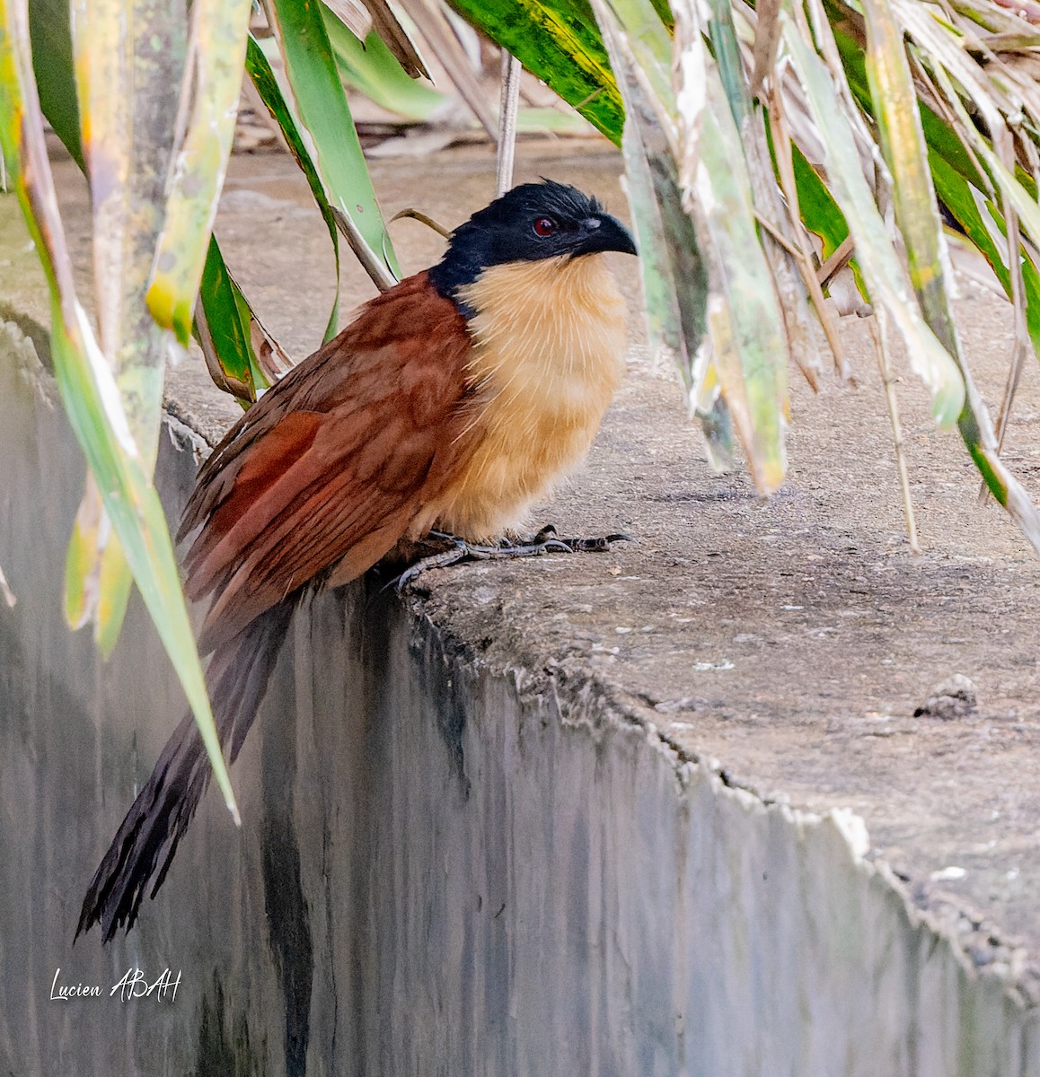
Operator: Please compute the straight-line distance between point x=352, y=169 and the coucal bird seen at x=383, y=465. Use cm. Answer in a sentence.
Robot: That's roughly 16.8cm.
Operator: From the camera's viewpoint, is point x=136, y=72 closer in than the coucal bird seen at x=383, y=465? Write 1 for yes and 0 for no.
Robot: 1
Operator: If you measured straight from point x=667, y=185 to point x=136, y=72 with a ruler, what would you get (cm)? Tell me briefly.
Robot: ~17.4cm
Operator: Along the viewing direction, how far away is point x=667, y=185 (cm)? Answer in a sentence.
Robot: It's roughly 70.6cm from the lens.
